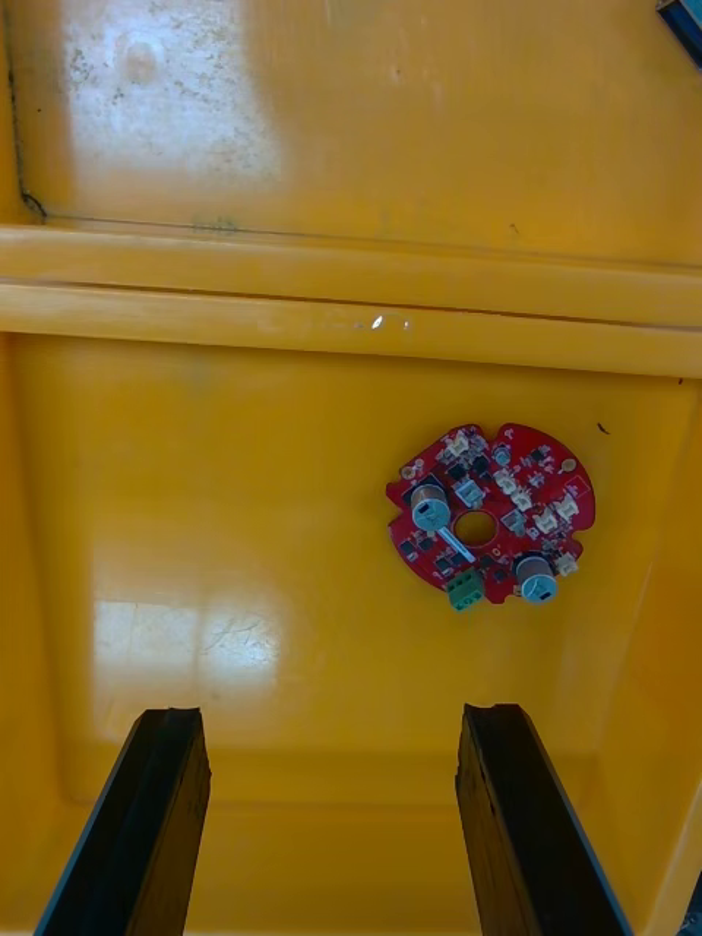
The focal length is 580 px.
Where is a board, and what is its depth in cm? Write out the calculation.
Pixel: (489, 512)
Opposite edges: (390, 524), (594, 505)
Size in the image = √((594 - 390)² + (524 - 505)²) = 205 px
Real size ≈ 9.2 cm
Depth = focal length × real size / size in the image = 580 × 9.2 / 205 = 26.0 cm
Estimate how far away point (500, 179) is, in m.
0.225
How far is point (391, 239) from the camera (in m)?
0.231
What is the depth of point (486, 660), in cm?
30.2
